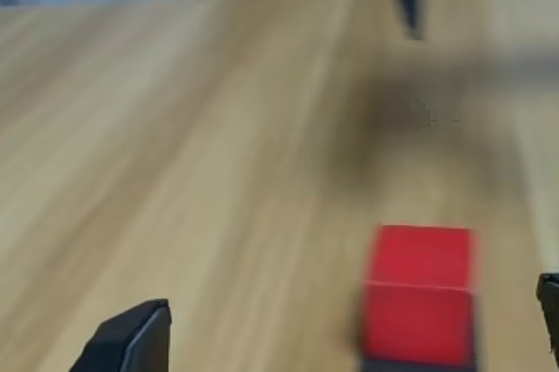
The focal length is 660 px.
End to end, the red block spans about 5.5 centimetres.
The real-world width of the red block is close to 3.8 centimetres.
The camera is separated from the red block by 24.4 centimetres.
